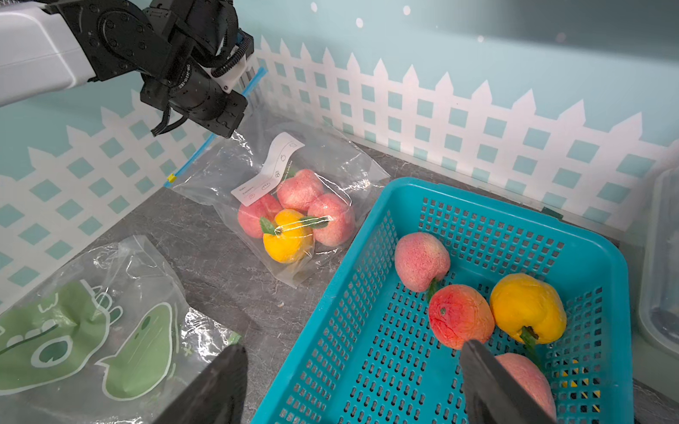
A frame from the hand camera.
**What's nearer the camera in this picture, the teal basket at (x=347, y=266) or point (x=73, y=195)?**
teal basket at (x=347, y=266)

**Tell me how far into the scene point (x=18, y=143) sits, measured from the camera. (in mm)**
481

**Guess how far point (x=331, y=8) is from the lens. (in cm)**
49.6

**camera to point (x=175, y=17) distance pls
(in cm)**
31.9

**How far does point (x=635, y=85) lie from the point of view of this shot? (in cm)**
32.9

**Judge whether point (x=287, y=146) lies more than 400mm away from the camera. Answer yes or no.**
yes

